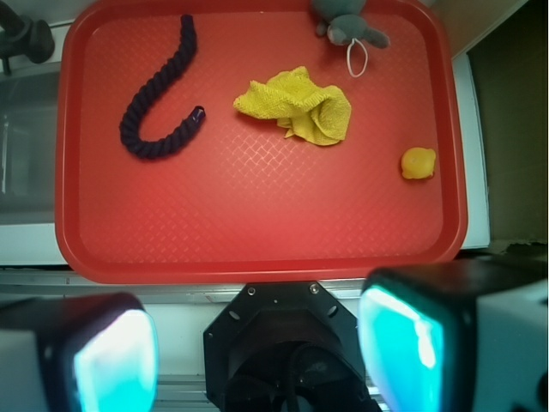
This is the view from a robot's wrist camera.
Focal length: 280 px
Question: I want to know how far point (400, 142) is from the camera. Roughly is fine. Write numbers in words.
Answer: twenty-nine centimetres

Question: Distance of point (475, 142) from the lens? Roughly is fine. Write numbers in words.
Answer: thirty centimetres

Question: Please tell me the depth of point (357, 20) as seen from the camera. Roughly is fine. Write numbers in words.
Answer: twenty-six centimetres

